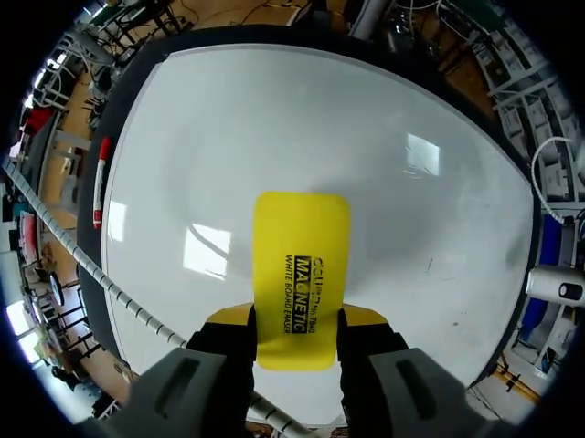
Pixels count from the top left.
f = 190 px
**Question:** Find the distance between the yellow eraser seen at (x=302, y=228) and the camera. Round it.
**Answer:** Its depth is about 4 in.

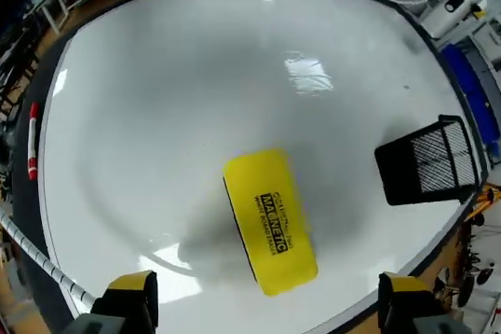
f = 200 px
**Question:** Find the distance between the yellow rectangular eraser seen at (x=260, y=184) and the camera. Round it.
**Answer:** Its depth is about 6 in.

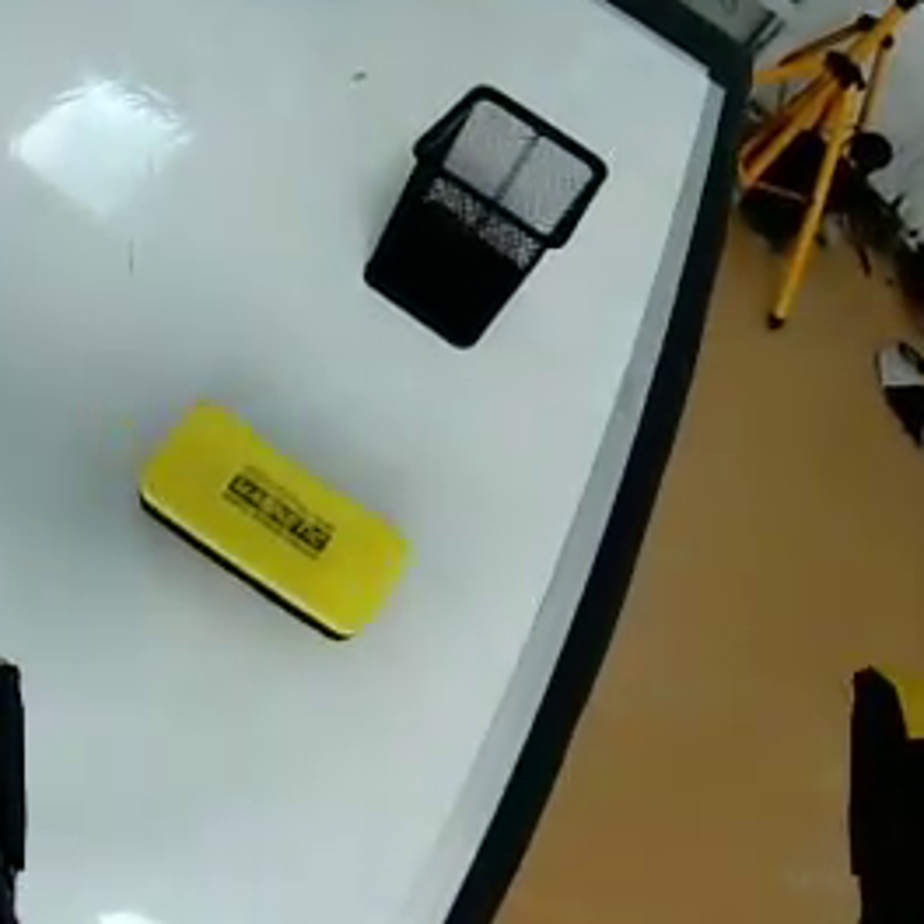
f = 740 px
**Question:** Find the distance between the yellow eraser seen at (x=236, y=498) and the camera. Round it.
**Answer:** Its depth is about 11 in.

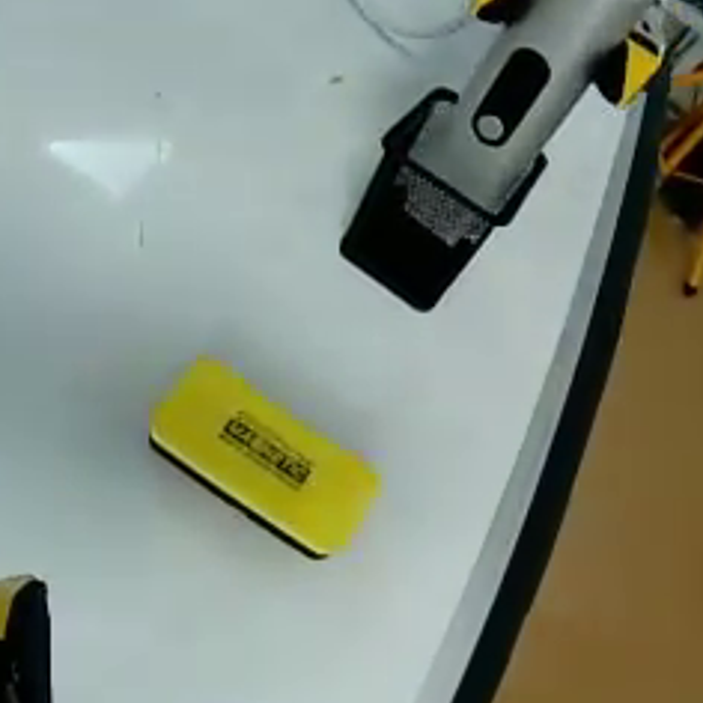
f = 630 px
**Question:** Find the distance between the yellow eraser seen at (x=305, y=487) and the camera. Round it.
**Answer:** Its depth is about 11 in.

